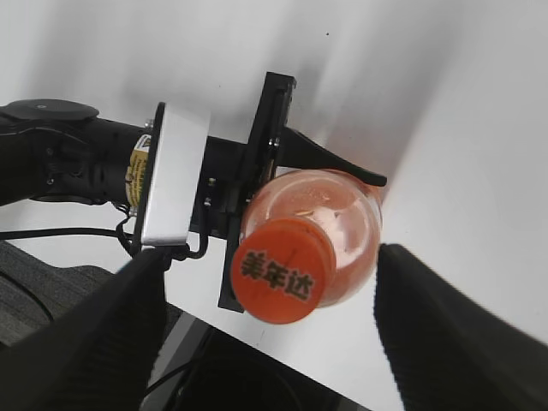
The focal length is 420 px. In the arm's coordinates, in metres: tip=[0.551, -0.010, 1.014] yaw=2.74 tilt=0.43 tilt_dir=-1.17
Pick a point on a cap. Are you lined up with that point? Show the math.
Cap: pixel (282, 274)
Going straight down, the gripper lands at: (274, 274)
Error right in the picture ≈ 0.003 m
Error up in the picture ≈ 0.000 m
Picture right, in the arm's axes = (cos(yaw), sin(yaw)) = (cos(2.74), sin(2.74)) = (-0.920, 0.391)
Picture up, in the arm's axes = (-sin(yaw), cos(yaw)) = (-0.391, -0.920)
Move = error right * picture right + error up * picture up = 0.003 * (-0.920, 0.391) + 0.000 * (-0.391, -0.920) = (-0.003, 0.001) m
New position = tip + move = (0.551, -0.010) + (-0.003, 0.001) = (0.548, -0.009) m
Distance to move = sqrt((-0.003)^2 + 0.001^2) = 0.003 m
Lined up (within 0.02 m)? 0.003 < 0.02, so yes
